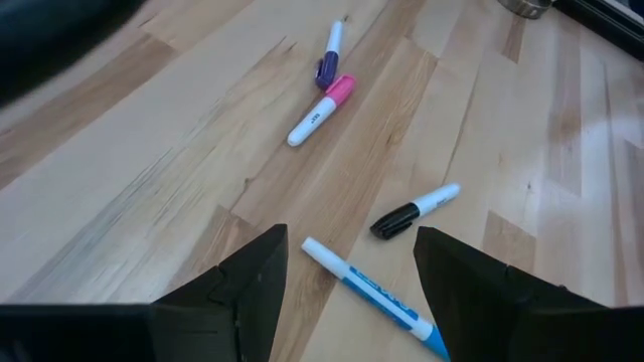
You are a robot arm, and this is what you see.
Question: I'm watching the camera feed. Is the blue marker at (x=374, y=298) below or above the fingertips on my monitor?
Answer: below

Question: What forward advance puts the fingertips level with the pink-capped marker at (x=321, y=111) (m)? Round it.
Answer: 0.15

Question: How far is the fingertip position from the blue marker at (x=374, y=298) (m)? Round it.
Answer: 0.09

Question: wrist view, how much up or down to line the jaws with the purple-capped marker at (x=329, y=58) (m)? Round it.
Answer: up by 0.06

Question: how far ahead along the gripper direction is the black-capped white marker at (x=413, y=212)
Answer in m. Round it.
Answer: 0.10

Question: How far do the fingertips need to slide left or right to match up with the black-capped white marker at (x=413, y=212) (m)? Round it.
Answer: right by 0.05

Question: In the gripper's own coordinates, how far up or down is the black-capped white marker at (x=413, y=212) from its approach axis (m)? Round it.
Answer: down by 0.04

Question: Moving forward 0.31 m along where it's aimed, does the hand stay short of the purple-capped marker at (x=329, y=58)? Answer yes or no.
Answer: no

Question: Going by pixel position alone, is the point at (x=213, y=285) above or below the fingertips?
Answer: below

